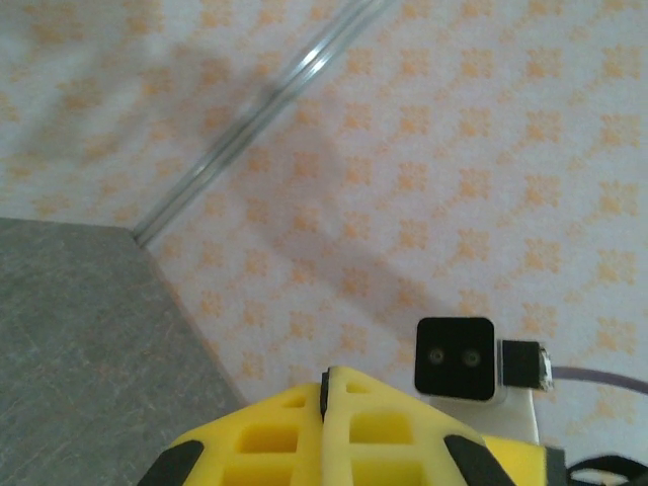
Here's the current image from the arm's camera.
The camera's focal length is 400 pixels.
**How far is the surface at (89, 302) from where the picture was taken? No need to be exact.**
575mm

**What depth would a depth sensor at the camera report for the surface at (522, 27)? No need to be exact.**
594mm

**Checking: how far is the surface at (162, 123) from the surface at (153, 70)? No need to be exact.**
99mm

**From where the camera stands, is the surface at (153, 70) or the surface at (236, 108) closer?**
The surface at (153, 70)

**Which one is farther, camera-wise: the surface at (549, 186) or the surface at (58, 430)?**
The surface at (549, 186)

**For this image, determine the depth of the surface at (162, 123). No need to be exact.**
612mm

**Distance between the surface at (236, 108) and the surface at (549, 186) please
No need to be exact.**
516mm

